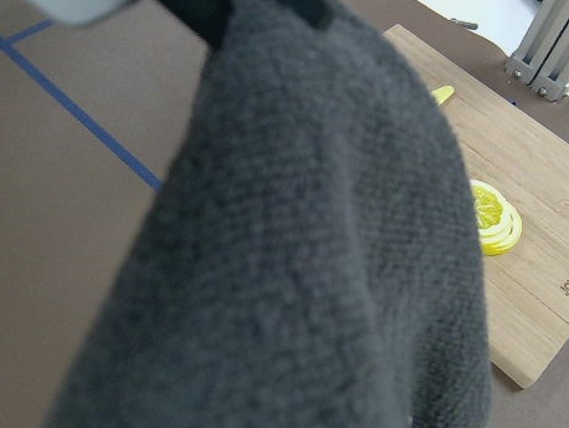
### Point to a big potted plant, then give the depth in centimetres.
This photo doesn't show any big potted plant.

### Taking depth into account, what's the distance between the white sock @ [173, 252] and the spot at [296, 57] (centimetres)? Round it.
There isn't a white sock in this view.

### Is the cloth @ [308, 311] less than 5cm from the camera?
No.

